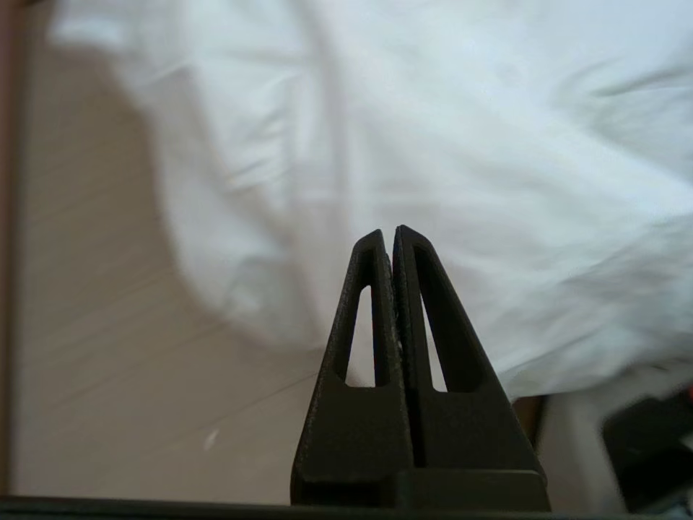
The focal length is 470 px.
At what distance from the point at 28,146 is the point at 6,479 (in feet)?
3.373

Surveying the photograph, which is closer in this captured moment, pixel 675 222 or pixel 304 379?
pixel 675 222

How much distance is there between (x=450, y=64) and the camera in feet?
1.050

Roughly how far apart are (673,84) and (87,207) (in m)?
1.374

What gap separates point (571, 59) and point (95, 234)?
1241 millimetres

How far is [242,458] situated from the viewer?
91.3cm

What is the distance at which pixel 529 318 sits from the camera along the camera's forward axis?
299 millimetres

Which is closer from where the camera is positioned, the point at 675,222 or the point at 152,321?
the point at 675,222

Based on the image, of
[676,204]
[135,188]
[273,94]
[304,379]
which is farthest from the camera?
[135,188]

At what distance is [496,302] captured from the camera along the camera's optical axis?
0.976 ft

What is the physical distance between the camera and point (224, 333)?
104.8cm

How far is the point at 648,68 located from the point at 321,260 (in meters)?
0.322

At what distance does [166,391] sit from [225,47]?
2.741 feet

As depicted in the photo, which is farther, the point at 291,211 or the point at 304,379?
the point at 304,379

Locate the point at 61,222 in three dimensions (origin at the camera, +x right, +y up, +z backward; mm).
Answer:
(-803, 107, -1321)

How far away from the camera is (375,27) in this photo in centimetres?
34.4

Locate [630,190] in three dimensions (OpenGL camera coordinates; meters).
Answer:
(0.164, 0.040, -0.268)

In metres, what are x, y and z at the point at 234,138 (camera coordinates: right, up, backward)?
(-0.096, 0.105, -0.403)

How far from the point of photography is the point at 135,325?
1.109 metres

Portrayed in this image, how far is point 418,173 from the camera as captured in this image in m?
0.311

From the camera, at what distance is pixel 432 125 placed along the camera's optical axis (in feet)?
1.018

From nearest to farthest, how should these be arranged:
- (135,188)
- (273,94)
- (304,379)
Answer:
(273,94) → (304,379) → (135,188)

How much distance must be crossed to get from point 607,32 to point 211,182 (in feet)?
1.209
